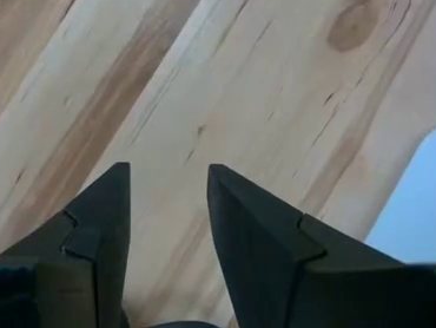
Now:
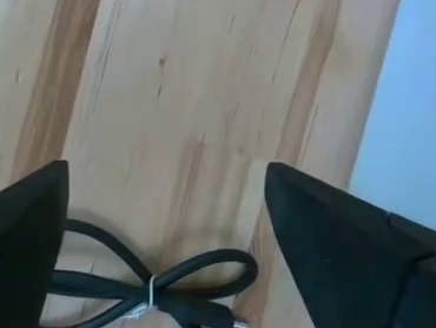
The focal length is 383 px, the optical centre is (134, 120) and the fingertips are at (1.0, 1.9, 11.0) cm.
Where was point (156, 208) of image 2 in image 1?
[151, 263]
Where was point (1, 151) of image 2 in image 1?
[27, 164]
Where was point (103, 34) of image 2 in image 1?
[156, 89]
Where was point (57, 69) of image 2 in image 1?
[105, 105]
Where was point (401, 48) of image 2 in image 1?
[411, 187]
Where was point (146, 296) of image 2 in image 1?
out of view
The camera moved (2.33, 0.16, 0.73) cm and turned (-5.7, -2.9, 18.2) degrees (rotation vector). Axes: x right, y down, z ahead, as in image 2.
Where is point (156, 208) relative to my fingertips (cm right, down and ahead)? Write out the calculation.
Same point in image 1: (151, 263)
Lens distortion: small
With the camera's turn undone = (151, 263) rotated by (5.7, 2.9, -18.2) degrees = (206, 207)
Shift in x = 206 - 156 = 50 px
Pixels from centre = 206 - 134 = 72 px
Depth = (focal length * move right - pixels from centre * move ahead) / shift = (383 * 2.33 - 72 * 0.73) / 50 = (892.39 - 52.56) / 50 = 839.83 / 50 = 16.8 cm
Right of the camera = (x - centre x) * depth / focal length = (156 - 134) * 16.8 / 383 = 1.0 cm
Down from the camera = (y - centre y) * depth / focal length = (208 - 120) * 16.8 / 383 = 3.9 cm
Offset = (right, down, depth) - fingertips = (1.0, 3.9, 16.8) - (1.0, 1.9, 11.0) = (0.0, 2.0, 5.8) cm
Is that point where the fingertips would close? no
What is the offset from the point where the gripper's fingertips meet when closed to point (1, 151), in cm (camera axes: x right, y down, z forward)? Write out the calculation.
Same point in image 1: (27, 164)
Lens distortion: small
With the camera's turn undone = (27, 164) rotated by (5.7, 2.9, -18.2) degrees = (61, 153)
Shift in x = 61 - 1 = 60 px
Pixels from centre = 61 - 134 = -73 px
Depth = (focal length * move right - pixels from centre * move ahead) / shift = (383 * 2.33 - (-73) * 0.73) / 60 = (892.39 - (-53.29)) / 60 = 945.68 / 60 = 15.8 cm
Right of the camera = (x - centre x) * depth / focal length = (1 - 134) * 15.8 / 383 = -5.5 cm
Down from the camera = (y - centre y) * depth / focal length = (151 - 120) * 15.8 / 383 = 1.3 cm
Offset = (right, down, depth) - fingertips = (-5.5, 1.3, 15.8) - (1.0, 1.9, 11.0) = (-6.5, -0.6, 4.8) cm
Is that point where the fingertips would close? no
